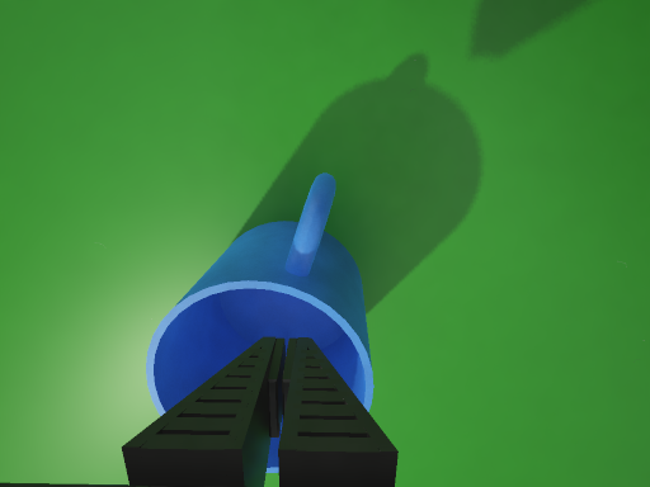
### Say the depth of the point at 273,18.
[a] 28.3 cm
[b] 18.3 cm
b

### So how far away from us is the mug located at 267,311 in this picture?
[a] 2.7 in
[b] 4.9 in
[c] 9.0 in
c

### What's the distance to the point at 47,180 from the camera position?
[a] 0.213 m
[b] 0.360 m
a

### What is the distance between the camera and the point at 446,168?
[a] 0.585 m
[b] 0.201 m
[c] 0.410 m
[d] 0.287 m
b

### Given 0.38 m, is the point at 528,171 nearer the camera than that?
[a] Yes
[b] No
a

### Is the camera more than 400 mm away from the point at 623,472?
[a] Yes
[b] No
b

